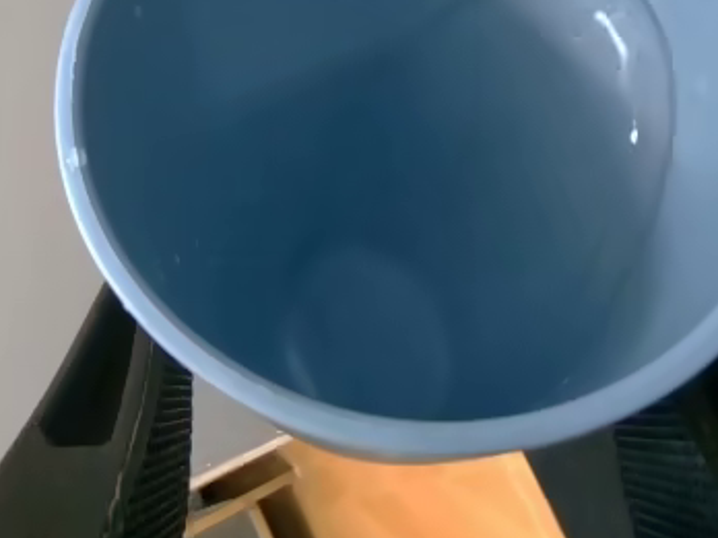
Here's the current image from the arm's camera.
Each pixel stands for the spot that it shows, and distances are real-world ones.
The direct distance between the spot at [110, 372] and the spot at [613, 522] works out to 27 centimetres.
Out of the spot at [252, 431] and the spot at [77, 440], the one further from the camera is the spot at [252, 431].
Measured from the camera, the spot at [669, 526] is 9 centimetres away.
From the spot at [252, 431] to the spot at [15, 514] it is 20 centimetres.
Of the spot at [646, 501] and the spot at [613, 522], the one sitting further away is the spot at [613, 522].
